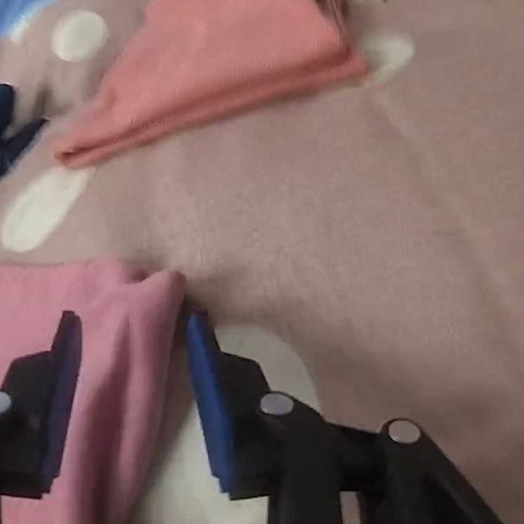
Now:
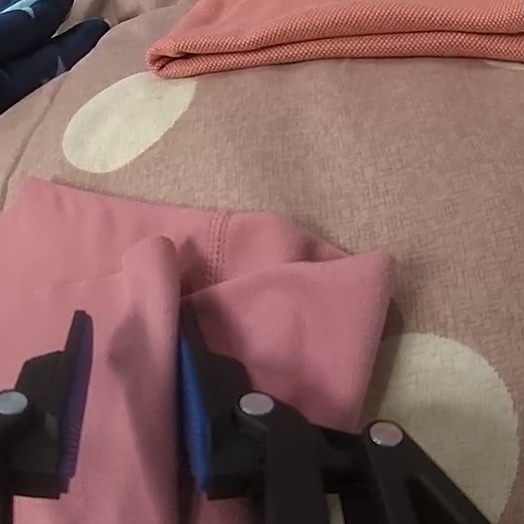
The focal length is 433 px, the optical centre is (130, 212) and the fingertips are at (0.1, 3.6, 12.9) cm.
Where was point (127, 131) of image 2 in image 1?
[42, 217]
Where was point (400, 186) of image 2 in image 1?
[215, 219]
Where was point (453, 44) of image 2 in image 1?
[281, 86]
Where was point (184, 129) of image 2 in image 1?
[79, 208]
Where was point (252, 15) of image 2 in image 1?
[135, 101]
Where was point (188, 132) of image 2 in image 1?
[82, 210]
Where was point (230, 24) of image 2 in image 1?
[117, 113]
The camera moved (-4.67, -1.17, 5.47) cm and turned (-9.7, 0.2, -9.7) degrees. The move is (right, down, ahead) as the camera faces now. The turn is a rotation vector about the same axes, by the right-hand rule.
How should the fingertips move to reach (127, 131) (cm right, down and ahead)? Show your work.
In image 1: (42, 217)
Lens distortion: small
Without the rotation = (42, 217) rotated by (9.7, -0.2, 9.7) degrees = (46, 128)
Parallax in x = 46 - 127 = -81 px
Pixels from centre = 46 - 130 = -84 px
Depth = (focal length × move right - pixels from centre × move ahead) / parallax = (433 × (-4.67) - (-84) × 5.47) / (-81) = (-2022.11 - (-459.48)) / (-81) = -1562.63 / (-81) = 19.3 cm
Right of the camera = (x - centre x) × depth / focal length = (127 - 130) × 19.3 / 433 = -0.1 cm
Down from the camera = (y - centre y) × depth / focal length = (131 - 212) × 19.3 / 433 = -3.6 cm
Offset = (right, down, depth) - fingertips = (-0.1, -3.6, 19.3) - (0.1, 3.6, 12.9) = (-0.2, -7.2, 6.4) cm
Between the fingers? no
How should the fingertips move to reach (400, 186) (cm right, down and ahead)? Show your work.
In image 1: (215, 219)
Lens distortion: too large to triangulate
Estimated depth ≈ 11.2 cm
Right of the camera ≈ 8.2 cm
Down from the camera ≈ -0.8 cm
Offset = (right, down, depth) - fingertips = (8.2, -0.8, 11.2) - (0.1, 3.6, 12.9) = (8.1, -4.4, -1.7) cm
Between the fingers? no
